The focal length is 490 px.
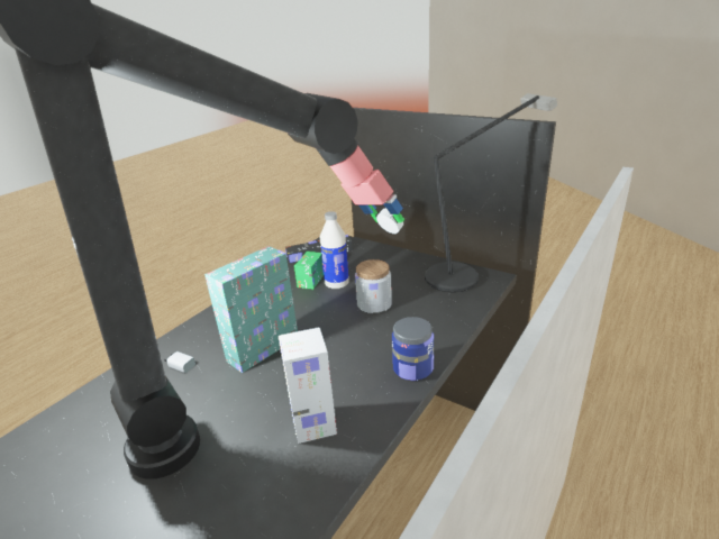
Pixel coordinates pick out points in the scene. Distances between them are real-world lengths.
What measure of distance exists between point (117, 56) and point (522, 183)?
1063 millimetres

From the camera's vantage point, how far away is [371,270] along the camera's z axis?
115.2 cm

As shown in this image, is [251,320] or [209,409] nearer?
[209,409]

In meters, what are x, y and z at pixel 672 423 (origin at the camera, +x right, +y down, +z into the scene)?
(1.105, 0.545, 1.720)

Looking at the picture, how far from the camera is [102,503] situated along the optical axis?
0.770 m

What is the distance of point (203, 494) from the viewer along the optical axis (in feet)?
2.538

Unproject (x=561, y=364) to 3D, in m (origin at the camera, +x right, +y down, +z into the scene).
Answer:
(0.323, 0.152, 0.781)

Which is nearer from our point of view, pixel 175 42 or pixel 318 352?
pixel 175 42

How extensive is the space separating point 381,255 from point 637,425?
112.8 cm

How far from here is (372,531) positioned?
1.440 m

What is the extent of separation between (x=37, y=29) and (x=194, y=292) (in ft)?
7.593

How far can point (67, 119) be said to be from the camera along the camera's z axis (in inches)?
22.19

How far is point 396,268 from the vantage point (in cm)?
137.3

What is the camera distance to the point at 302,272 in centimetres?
128.6

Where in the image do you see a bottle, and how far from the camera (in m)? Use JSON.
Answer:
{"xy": [334, 253], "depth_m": 1.250}

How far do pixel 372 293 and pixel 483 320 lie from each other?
0.880ft

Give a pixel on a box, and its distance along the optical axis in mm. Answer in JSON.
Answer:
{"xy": [253, 305], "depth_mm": 990}

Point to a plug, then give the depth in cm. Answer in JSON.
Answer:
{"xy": [181, 362], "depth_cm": 102.8}

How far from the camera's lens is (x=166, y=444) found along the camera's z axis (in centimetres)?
81.0

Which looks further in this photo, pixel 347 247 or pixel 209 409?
pixel 347 247
